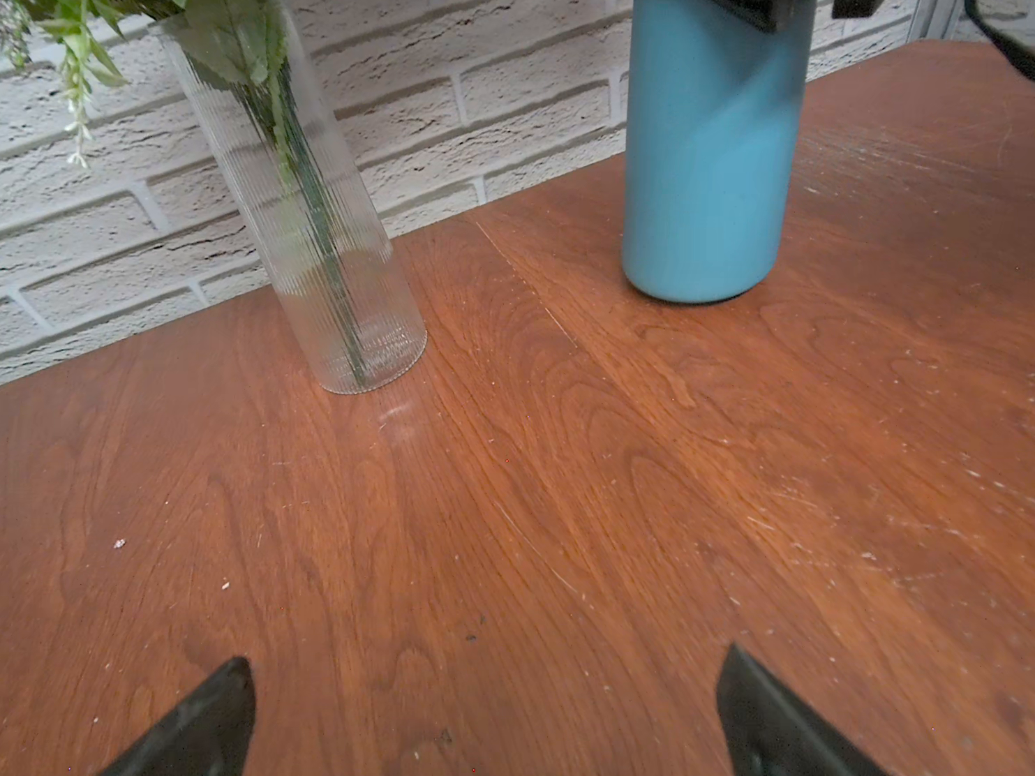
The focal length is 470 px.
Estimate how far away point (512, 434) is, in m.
0.273
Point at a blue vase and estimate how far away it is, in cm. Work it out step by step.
Pixel: (708, 167)
Edge pixels: (626, 129), (796, 140)
Size in pixels = √((796 - 626)² + (140 - 129)²) = 170 px
Real size ≈ 9.1 cm
Depth = focal length · real size / size in pixels = 470 · 9.1 / 170 = 25.2 cm
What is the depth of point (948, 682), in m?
0.156
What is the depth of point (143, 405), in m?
0.379
